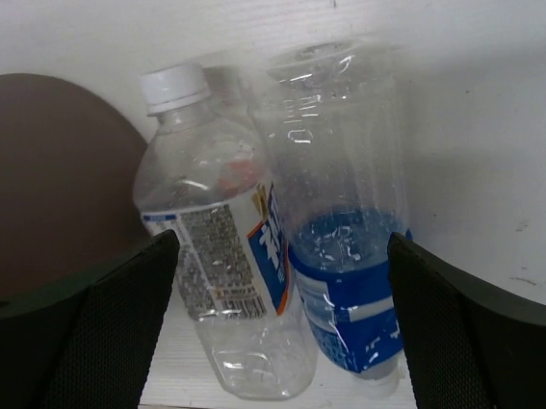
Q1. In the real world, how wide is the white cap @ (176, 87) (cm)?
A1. 1.7cm.

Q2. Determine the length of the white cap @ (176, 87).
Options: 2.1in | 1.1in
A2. 1.1in

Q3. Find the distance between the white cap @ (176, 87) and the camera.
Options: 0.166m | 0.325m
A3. 0.166m

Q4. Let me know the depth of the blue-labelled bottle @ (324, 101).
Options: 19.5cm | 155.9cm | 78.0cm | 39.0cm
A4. 19.5cm

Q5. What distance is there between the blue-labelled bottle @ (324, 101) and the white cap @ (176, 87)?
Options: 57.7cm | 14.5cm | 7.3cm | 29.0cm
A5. 7.3cm

